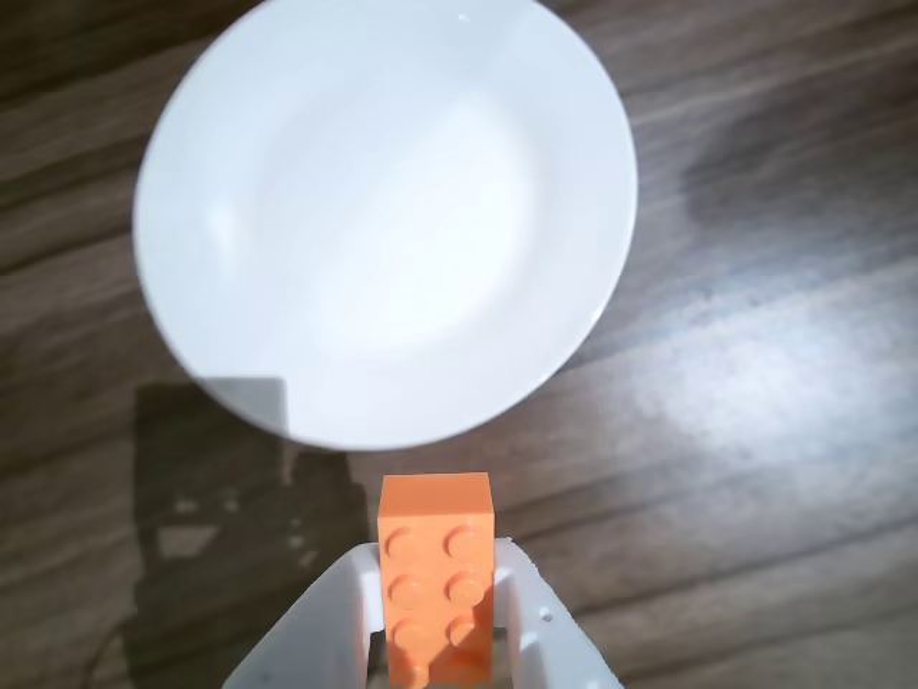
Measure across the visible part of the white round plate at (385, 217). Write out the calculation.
Real size ≈ 18.8 cm
Edge pixels: (134, 225), (634, 225)
Apparent size = 634 - 134 = 500 px
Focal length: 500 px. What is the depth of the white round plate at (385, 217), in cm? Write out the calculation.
Depth = focal length × real size / apparent size = 500 × 18.8 / 500 = 18.8 cm
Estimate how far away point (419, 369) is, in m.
0.178
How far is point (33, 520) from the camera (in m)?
0.212
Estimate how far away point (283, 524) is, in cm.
19.6
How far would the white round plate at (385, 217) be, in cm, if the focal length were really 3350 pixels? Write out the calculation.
Depth = focal length × real size / apparent size = 3350 × 18.8 / 500 = 126.0 cm
